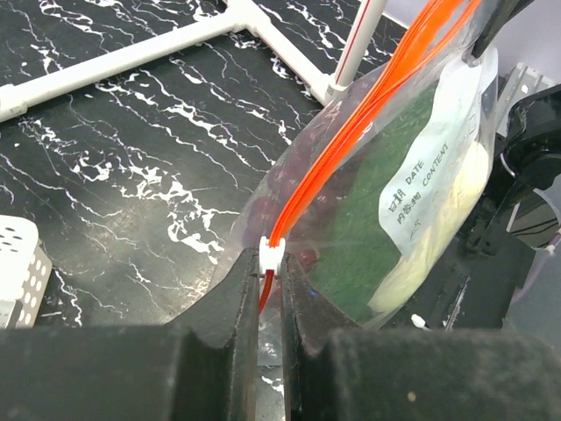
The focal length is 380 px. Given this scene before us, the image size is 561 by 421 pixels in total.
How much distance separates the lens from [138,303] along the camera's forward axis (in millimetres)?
368

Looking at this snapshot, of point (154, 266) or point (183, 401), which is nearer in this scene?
point (183, 401)

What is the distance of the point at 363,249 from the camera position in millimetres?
207

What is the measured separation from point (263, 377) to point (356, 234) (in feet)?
0.726

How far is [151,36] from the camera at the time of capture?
1.757 feet

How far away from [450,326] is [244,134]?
1.088ft

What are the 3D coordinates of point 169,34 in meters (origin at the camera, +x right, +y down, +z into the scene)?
(-0.153, -0.242, 0.518)

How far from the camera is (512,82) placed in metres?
0.638

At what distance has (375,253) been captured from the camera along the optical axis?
20.8 centimetres

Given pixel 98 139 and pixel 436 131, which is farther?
pixel 98 139

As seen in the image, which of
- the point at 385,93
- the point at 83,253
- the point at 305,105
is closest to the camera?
the point at 385,93

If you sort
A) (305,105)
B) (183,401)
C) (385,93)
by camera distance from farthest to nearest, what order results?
(305,105)
(385,93)
(183,401)

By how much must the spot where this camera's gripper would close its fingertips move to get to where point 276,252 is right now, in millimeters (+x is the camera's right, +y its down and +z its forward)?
(3, -4, -11)

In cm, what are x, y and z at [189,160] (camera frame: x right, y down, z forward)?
(-10.9, -6.0, 45.4)

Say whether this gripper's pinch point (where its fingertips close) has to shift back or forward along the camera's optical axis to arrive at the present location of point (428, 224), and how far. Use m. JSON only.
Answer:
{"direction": "forward", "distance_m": 0.062}

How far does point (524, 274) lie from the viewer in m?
0.468

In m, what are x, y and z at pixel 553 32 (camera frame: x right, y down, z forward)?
(0.430, -0.281, 0.598)

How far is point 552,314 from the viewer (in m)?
0.449

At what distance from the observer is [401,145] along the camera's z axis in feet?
0.623

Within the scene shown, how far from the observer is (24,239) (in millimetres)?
293

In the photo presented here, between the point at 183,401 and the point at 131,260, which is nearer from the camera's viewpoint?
the point at 183,401

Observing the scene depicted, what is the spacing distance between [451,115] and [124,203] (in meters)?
0.343

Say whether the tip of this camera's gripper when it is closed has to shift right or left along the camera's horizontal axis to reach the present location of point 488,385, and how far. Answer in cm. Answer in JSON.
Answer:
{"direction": "right", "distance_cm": 2.1}

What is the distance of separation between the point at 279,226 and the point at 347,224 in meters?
0.069

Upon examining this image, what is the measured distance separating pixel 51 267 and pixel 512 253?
1.736 ft

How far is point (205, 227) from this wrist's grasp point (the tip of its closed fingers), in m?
0.280

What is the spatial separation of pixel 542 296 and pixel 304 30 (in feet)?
1.644
